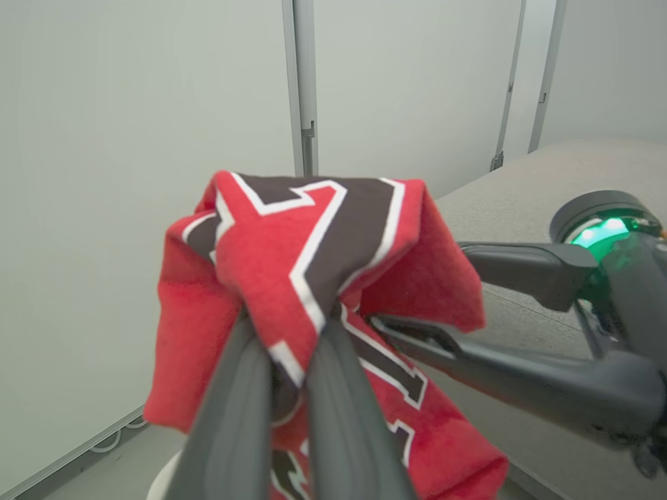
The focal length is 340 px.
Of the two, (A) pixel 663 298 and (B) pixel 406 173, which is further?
(B) pixel 406 173

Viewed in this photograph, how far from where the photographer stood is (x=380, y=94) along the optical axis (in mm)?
842

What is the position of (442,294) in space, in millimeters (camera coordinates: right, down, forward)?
(38, 16, 128)

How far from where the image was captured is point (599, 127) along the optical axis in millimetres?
1213

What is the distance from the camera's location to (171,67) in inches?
18.12

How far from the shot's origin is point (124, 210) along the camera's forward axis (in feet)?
1.545

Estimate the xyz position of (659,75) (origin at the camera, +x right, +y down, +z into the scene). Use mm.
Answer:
(943, -506, 1027)

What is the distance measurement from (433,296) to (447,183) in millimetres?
1245

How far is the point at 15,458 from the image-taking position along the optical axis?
45.2 cm

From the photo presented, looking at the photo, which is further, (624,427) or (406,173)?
(406,173)

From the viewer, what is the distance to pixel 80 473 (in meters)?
0.559

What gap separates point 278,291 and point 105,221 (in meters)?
0.501

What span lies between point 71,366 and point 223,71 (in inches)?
20.43

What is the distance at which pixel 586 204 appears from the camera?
15.8 cm

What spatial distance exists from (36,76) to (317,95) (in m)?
0.481

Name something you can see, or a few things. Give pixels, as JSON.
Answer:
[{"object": "jersey", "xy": [310, 235]}]

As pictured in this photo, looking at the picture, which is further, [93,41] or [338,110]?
[338,110]

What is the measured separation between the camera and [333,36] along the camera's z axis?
2.216 feet
